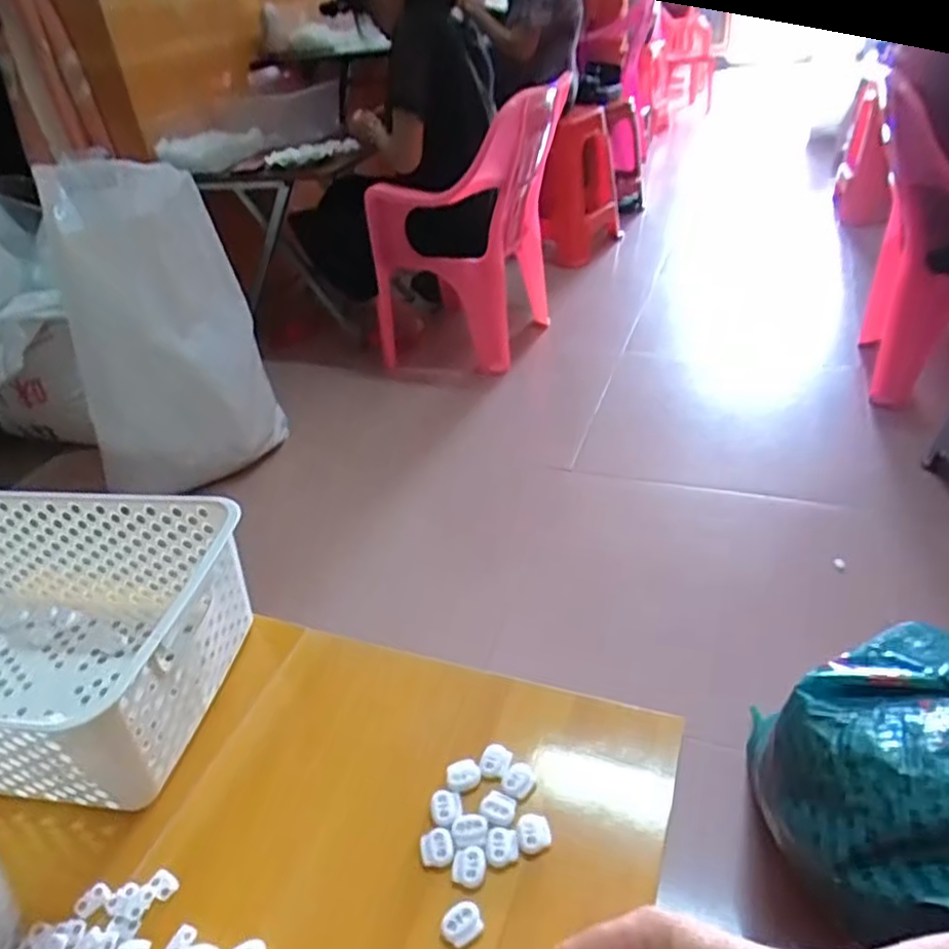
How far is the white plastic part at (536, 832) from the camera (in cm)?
43.6
